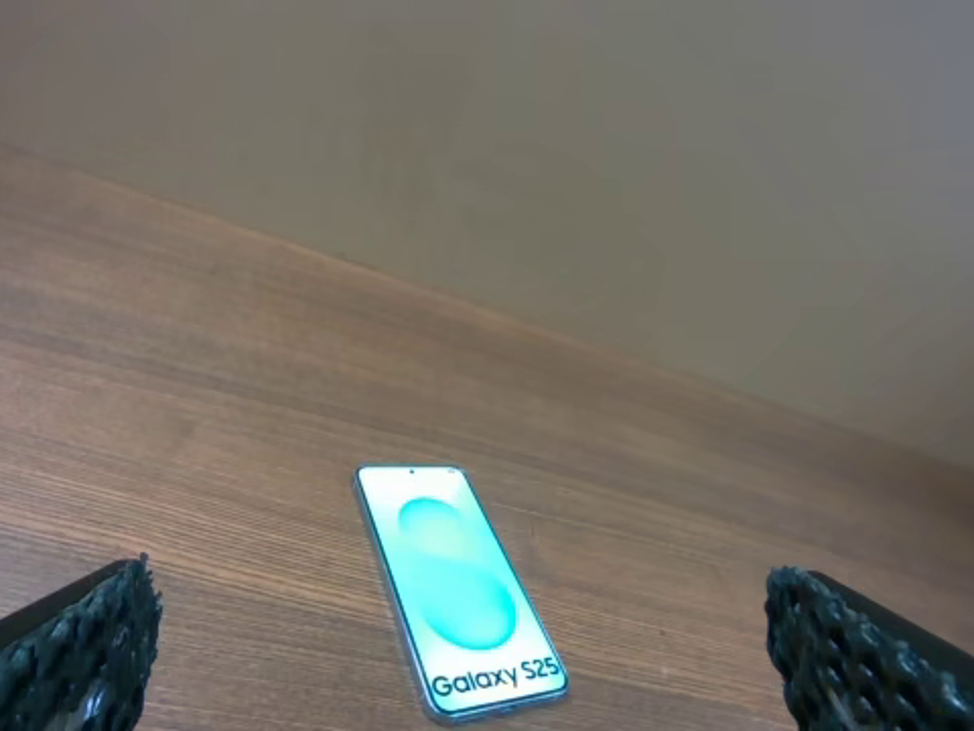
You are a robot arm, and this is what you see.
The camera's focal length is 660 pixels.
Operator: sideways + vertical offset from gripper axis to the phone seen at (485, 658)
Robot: 0.5 cm right and 17.2 cm down
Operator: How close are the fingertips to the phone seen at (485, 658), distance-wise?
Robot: 21.8 cm
